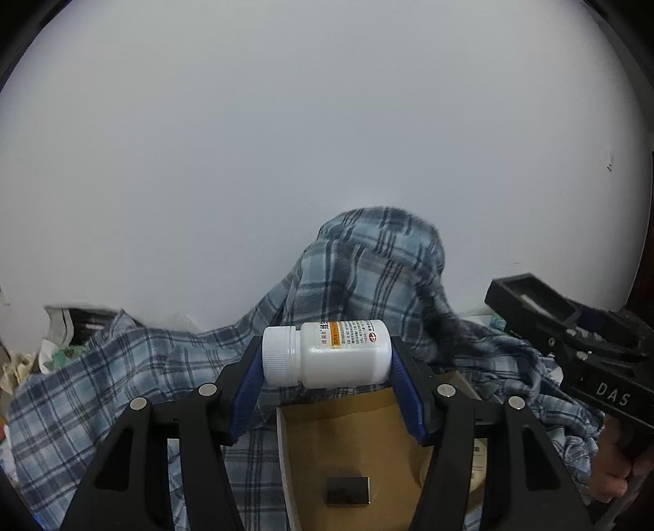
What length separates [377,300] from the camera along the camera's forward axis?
238mm

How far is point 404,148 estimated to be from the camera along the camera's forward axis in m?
0.325

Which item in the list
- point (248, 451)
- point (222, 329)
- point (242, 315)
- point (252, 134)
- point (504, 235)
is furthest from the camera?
point (504, 235)

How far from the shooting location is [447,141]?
32.8 cm

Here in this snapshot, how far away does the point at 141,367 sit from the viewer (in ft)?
0.710

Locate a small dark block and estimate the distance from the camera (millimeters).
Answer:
(348, 491), 169 millimeters

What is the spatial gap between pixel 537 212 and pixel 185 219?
710 millimetres

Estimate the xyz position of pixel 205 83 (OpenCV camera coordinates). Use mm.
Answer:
(-161, -256, 231)

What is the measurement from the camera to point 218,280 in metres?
0.349

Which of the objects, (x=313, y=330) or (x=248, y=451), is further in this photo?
(x=248, y=451)

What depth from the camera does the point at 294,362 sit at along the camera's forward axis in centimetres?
10.4

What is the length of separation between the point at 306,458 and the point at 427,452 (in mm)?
141

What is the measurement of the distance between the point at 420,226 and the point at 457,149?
0.666ft

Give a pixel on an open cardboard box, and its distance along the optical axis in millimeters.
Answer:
(348,433), 257 millimeters

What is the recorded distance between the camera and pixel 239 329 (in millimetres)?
344

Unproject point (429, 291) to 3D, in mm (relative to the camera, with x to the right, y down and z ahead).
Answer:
(108, 17, 250)

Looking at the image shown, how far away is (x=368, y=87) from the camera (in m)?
0.276

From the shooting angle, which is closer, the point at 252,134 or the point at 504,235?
the point at 252,134

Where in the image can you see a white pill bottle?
(327,353)

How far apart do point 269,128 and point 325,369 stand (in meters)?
0.301

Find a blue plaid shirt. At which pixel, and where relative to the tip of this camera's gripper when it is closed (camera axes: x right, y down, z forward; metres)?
[368, 266], offset (0.039, -0.044, 0.102)
